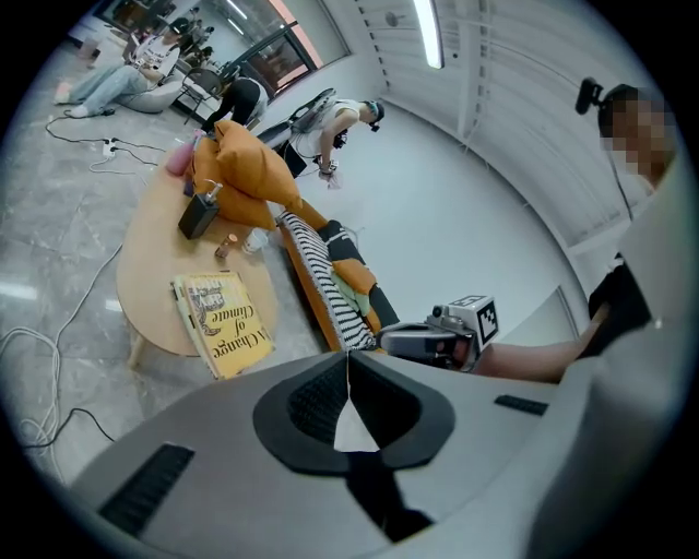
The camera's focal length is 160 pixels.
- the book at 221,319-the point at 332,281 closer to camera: book at 221,319
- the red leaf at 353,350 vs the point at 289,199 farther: No red leaf in view
